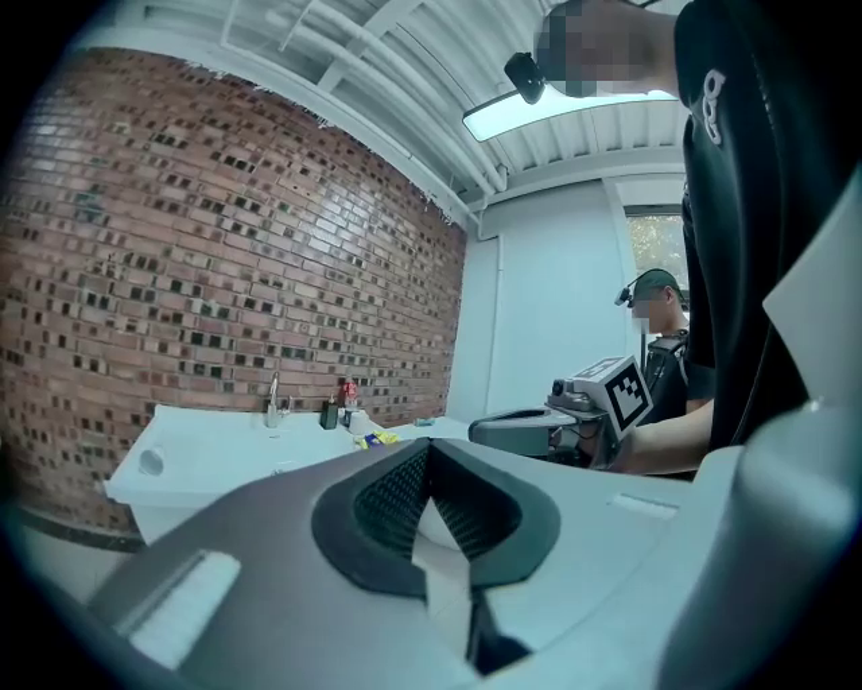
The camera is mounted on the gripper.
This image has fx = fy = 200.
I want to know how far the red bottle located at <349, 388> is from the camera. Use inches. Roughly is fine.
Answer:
About 39 inches
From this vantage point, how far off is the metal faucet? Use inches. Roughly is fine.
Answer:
About 28 inches
